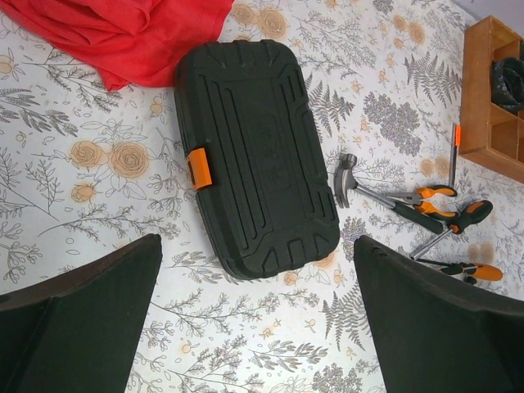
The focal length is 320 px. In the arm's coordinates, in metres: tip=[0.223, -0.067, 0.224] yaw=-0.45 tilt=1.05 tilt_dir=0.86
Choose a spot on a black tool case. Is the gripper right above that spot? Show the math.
Black tool case: pixel (250, 138)
Where the gripper would land: (177, 239)
Gap right in the image: about 0.056 m
Gap up in the image: about 0.099 m
Image right, in the arm's axes = (cos(yaw), sin(yaw)) = (cos(-0.45), sin(-0.45)) = (0.900, -0.435)
Image up, in the arm's axes = (-sin(yaw), cos(yaw)) = (0.435, 0.900)
Move = gap right * image right + gap up * image up = 0.056 * (0.900, -0.435) + 0.099 * (0.435, 0.900) = (0.093, 0.065) m
Goal = tip + move = (0.223, -0.067) + (0.093, 0.065) = (0.316, -0.002) m
Distance to move = sqrt(0.093^2 + 0.065^2) = 0.113 m
Lined up (within 0.02 m)? 0.113 >= 0.02, so no
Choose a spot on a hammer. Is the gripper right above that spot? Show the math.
Hammer: pixel (345, 180)
Where the gripper would land: (177, 239)
Gap right in the image: about 0.216 m
Gap up in the image: about 0.080 m
Image right, in the arm's axes = (cos(yaw), sin(yaw)) = (cos(-0.45), sin(-0.45)) = (0.900, -0.435)
Image up, in the arm's axes = (-sin(yaw), cos(yaw)) = (0.435, 0.900)
Move = gap right * image right + gap up * image up = 0.216 * (0.900, -0.435) + 0.080 * (0.435, 0.900) = (0.229, -0.022) m
Goal = tip + move = (0.223, -0.067) + (0.229, -0.022) = (0.452, -0.089) m
Distance to move = sqrt(0.229^2 + (-0.022)^2) = 0.230 m
Lined up (within 0.02 m)? 0.230 >= 0.02, so no
